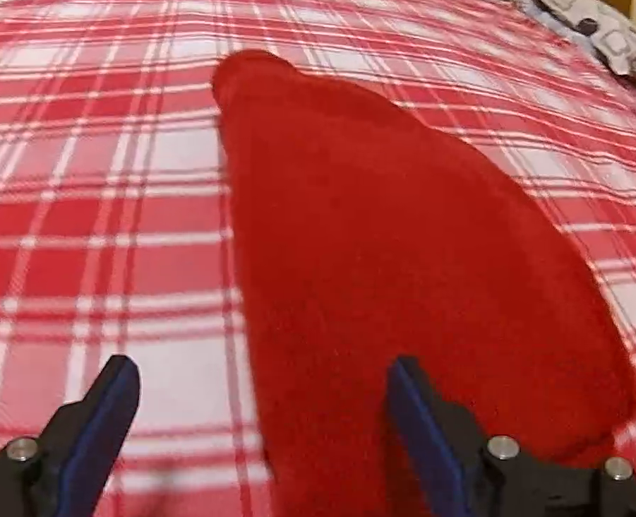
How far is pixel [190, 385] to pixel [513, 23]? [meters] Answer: 0.982m
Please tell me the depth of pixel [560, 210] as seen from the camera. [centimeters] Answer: 30.2cm
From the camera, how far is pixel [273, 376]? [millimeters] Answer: 143mm
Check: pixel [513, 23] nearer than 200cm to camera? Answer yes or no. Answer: yes
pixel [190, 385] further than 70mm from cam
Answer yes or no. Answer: yes
